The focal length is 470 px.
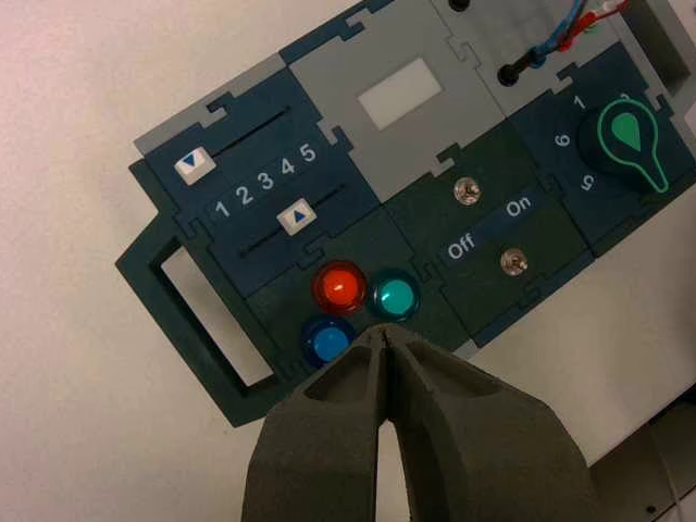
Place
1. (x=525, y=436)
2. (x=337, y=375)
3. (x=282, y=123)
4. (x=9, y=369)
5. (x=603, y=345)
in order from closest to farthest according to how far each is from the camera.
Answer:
(x=525, y=436) < (x=337, y=375) < (x=282, y=123) < (x=9, y=369) < (x=603, y=345)

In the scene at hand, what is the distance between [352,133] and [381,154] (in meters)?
0.02

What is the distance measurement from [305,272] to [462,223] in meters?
0.10

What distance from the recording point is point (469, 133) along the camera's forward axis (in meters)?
0.29

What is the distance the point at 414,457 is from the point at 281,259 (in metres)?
0.18

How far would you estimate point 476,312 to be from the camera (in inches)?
11.46

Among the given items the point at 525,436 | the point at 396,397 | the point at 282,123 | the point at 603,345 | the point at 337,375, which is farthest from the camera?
the point at 603,345

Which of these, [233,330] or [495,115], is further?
[233,330]

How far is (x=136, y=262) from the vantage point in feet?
0.86

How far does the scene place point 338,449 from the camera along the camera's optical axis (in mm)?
72

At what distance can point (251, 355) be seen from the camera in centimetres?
34.1

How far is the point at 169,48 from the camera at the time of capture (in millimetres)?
346

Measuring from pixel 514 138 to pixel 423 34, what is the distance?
0.285 ft

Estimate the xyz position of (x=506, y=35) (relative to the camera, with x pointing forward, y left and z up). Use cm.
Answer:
(30.0, -10.1, 14.5)

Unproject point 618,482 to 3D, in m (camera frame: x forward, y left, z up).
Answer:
(0.568, -0.332, -0.272)

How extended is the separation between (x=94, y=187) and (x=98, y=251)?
0.05m

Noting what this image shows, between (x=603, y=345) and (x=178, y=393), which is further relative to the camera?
(x=603, y=345)

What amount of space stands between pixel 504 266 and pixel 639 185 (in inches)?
4.01

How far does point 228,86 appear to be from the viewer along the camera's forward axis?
0.27m

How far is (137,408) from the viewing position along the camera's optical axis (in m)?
0.34

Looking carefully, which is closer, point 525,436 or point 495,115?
point 525,436

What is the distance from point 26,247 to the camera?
0.33m

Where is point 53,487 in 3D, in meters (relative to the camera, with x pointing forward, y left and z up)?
(0.328, 0.206, -0.159)
